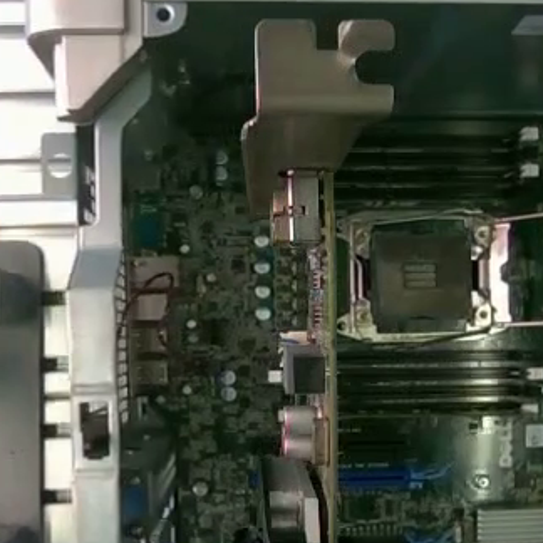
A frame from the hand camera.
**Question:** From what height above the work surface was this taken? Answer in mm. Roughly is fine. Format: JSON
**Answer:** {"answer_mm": 398}

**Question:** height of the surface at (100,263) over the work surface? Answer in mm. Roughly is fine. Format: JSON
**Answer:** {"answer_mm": 159}

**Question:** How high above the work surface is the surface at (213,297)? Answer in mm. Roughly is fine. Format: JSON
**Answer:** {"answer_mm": 17}

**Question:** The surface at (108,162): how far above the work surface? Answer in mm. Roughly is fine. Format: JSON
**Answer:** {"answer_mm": 152}

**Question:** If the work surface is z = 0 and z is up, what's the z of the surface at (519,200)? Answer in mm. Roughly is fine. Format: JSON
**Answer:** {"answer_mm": 17}

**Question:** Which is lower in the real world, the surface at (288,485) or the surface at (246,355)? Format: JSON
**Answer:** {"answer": "surface at (246,355)"}

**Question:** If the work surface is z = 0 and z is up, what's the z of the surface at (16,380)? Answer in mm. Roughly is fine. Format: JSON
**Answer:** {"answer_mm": 0}

